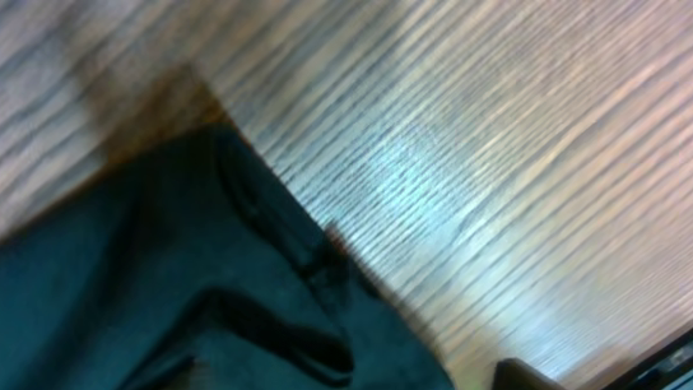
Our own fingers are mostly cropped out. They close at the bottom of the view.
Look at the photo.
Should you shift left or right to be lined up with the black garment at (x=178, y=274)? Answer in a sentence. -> Relative to my fingers, the black garment at (x=178, y=274) is on my left.
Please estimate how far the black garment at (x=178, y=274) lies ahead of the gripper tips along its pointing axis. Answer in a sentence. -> In the pointing direction, the distance still to close between the jaws and the black garment at (x=178, y=274) is 5.0 cm.
